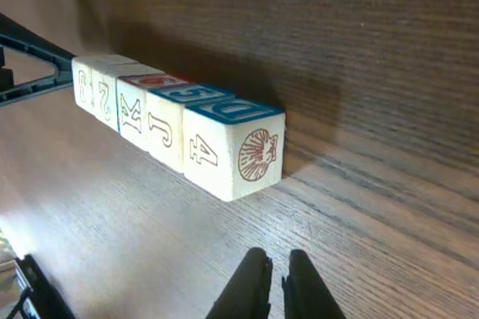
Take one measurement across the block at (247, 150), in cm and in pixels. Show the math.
Actual span ~ 3.9 cm
Edge pixels: (184, 150), (282, 150)
Apparent span = 282 - 184 = 98 px
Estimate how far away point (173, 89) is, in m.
0.18
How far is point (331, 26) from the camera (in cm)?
13.4
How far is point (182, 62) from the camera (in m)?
0.20
